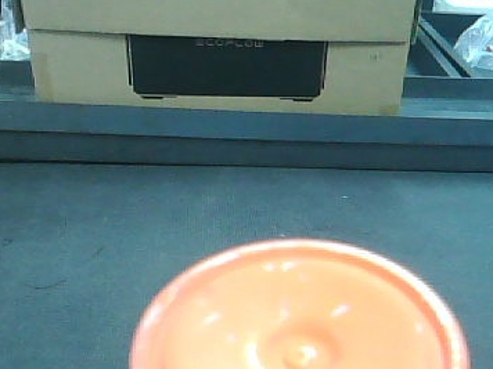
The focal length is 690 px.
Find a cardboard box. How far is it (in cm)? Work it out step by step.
Pixel: (266, 11)
Edges: (31, 38), (409, 38)
Size in pixels = 409 − 31 = 378 px
Physical size ≈ 45.9 cm
Distance from the camera = focal length × physical size / size in pixels = 690 × 45.9 / 378 = 83.8 cm
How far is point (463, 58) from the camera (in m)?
1.573
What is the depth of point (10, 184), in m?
0.843
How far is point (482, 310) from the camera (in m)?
0.692
